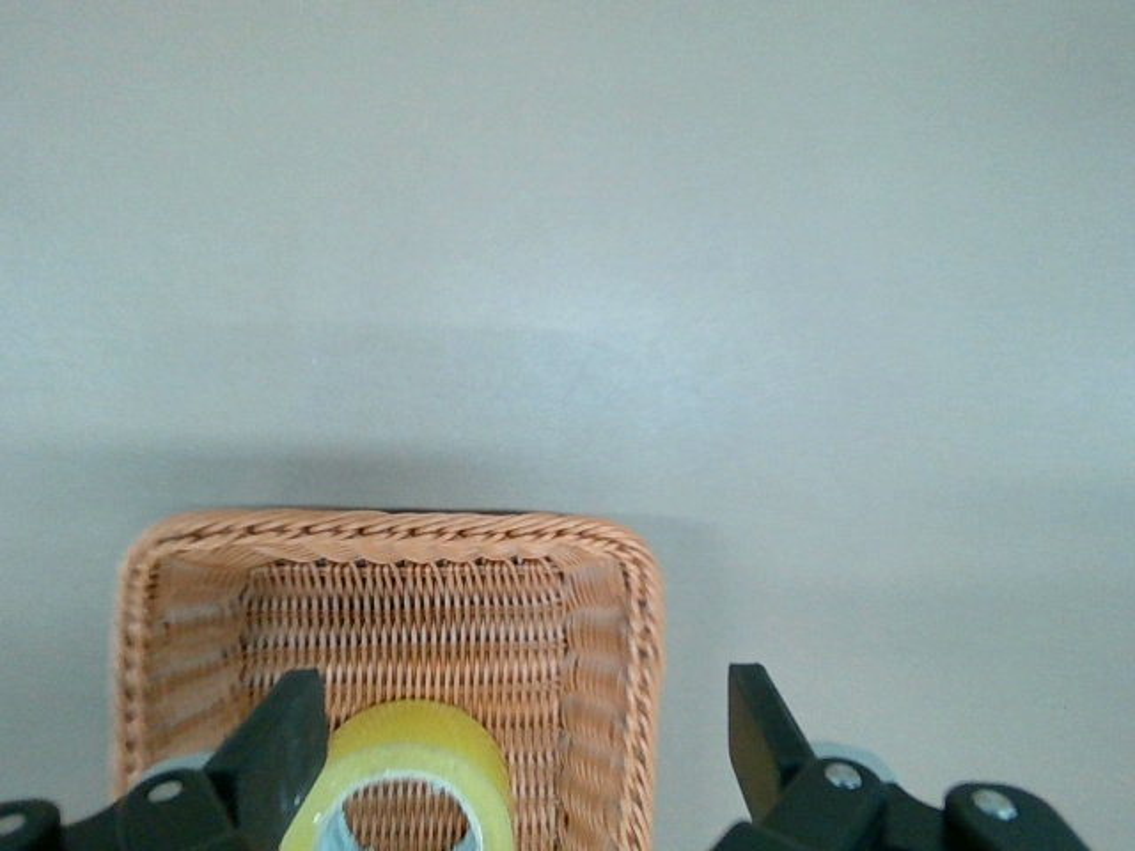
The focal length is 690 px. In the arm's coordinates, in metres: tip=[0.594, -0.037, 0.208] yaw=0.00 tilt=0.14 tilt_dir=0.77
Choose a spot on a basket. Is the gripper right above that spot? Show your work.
Basket: pixel (389, 529)
Where the gripper would land: (510, 542)
Offset right in the picture ≈ -0.055 m
Offset up in the picture ≈ 0.012 m
Picture right, in the arm's axes = (cos(yaw), sin(yaw)) = (cos(0.00), sin(0.00)) = (1.000, 0.000)
Picture up, in the arm's axes = (-sin(yaw), cos(yaw)) = (0.000, 1.000)
Move = offset right × picture right + offset up × picture up = -0.055 × (1.000, 0.000) + 0.012 × (0.000, 1.000) = (-0.055, 0.012) m
Target = tip + move = (0.594, -0.037) + (-0.055, 0.012) = (0.539, -0.025) m
Length of the move = √((-0.055)² + 0.012²) = 0.056 m
Lined up (within 0.02 m)? 0.056 ≥ 0.02, so no
